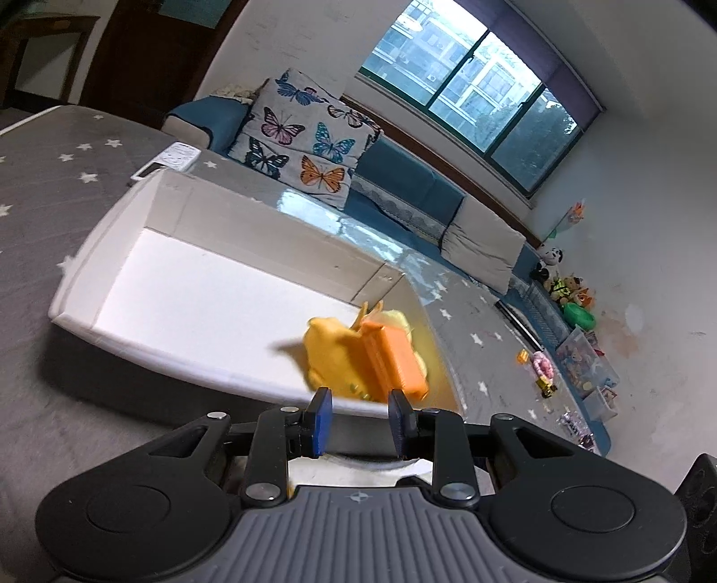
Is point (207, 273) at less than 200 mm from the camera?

no

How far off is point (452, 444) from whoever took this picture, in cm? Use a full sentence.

Looking through the camera, point (452, 444) is about 7.9 cm away.

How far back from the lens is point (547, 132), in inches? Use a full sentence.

Relative to the camera, point (547, 132) sits at a depth of 94.8 in.

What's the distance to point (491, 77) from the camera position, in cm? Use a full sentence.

Point (491, 77) has a depth from the camera of 209.3 cm.

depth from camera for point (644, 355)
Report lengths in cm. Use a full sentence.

The estimated depth of point (644, 355) from the camera is 153.9 cm.

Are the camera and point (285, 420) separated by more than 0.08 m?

yes

